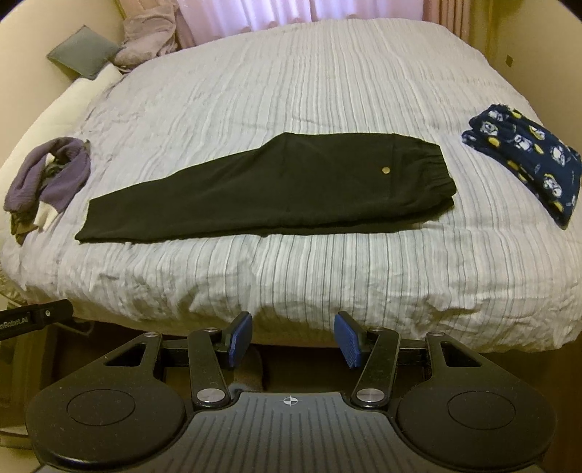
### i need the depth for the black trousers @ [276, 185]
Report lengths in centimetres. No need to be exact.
50

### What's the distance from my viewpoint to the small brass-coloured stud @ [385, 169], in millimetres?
464

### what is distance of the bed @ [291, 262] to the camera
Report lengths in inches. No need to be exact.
17

